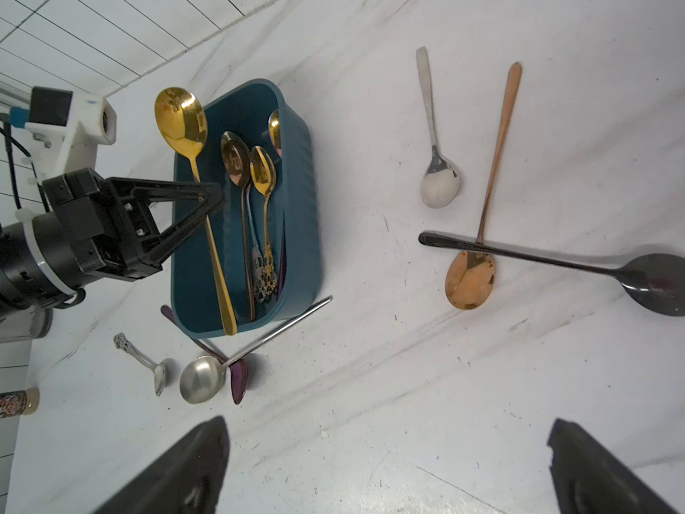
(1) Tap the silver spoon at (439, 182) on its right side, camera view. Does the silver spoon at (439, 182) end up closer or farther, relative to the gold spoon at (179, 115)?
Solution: Closer.
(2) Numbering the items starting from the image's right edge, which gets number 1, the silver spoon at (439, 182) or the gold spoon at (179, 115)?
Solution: The silver spoon.
